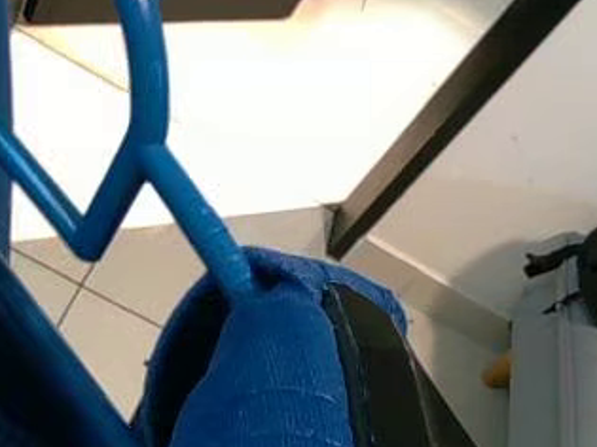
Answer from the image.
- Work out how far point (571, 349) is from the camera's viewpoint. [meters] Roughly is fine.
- 1.05 meters
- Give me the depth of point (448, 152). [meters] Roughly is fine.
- 1.18 meters
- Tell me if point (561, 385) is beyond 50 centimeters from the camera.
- yes
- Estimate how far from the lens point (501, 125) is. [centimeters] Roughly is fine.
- 113 centimeters
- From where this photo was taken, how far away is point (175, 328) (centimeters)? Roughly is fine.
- 11 centimeters
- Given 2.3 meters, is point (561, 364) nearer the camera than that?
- yes
